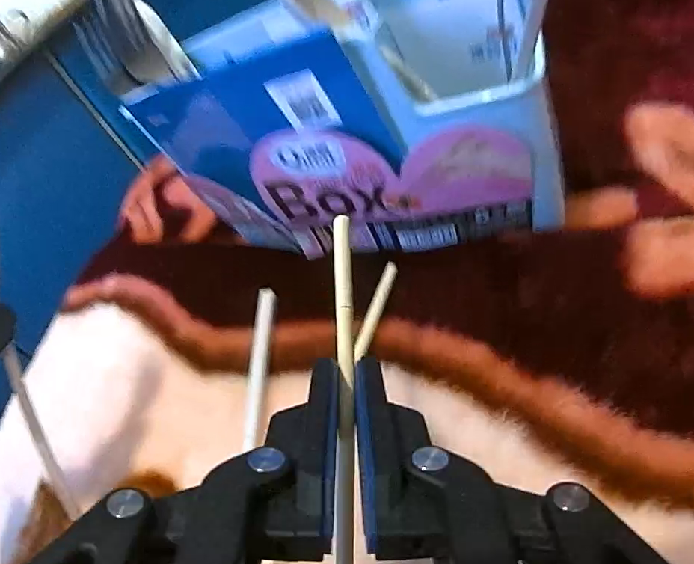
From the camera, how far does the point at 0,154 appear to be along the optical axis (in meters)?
0.52

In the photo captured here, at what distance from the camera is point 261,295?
0.719ft

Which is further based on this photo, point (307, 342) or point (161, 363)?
point (161, 363)

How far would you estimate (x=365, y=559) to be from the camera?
0.13 metres

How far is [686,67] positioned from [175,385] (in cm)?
33.8

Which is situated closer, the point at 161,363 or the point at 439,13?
the point at 439,13

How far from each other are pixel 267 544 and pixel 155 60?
23.7cm

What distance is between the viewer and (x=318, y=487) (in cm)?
7.8

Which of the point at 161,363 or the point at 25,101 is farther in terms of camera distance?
the point at 25,101

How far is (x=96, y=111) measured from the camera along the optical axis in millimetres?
619

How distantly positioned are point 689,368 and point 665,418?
0.02 m

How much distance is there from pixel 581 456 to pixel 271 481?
10.2 cm

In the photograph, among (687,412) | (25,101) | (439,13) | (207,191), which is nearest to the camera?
(687,412)

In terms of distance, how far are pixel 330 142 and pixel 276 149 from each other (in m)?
0.02

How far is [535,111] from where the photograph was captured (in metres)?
0.14

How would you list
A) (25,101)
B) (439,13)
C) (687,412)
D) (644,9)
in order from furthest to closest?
(25,101)
(644,9)
(439,13)
(687,412)

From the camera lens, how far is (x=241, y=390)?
7.98 inches

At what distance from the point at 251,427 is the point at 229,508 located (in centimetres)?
11.7

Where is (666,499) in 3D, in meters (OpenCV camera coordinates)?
(0.096, 0.067, 0.102)

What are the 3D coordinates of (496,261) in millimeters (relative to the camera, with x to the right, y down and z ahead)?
(62, -8, 183)

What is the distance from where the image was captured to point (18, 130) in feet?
1.75

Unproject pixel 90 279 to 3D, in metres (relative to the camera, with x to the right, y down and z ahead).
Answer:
(-0.214, 0.000, 0.340)

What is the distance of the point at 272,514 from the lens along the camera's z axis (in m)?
0.07
